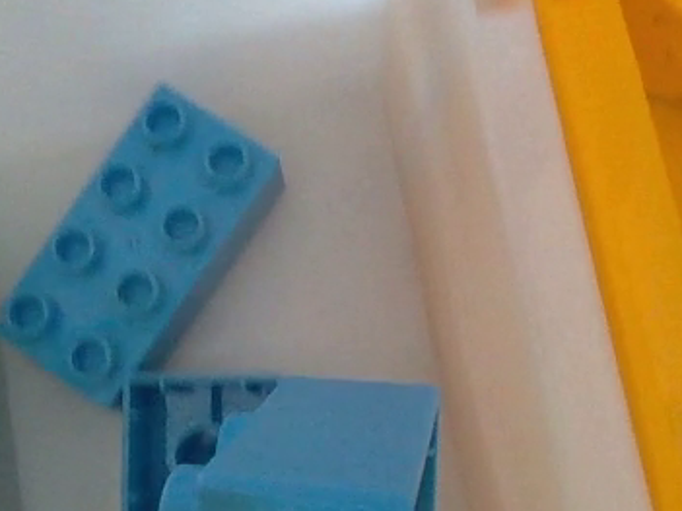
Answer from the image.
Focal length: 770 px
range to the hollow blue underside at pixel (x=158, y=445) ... 0.147 m
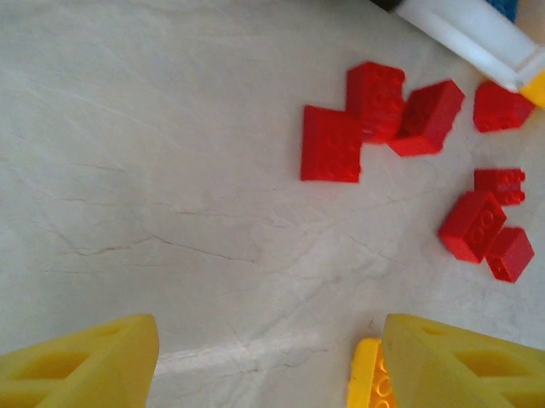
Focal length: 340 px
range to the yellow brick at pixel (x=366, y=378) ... 0.216 m
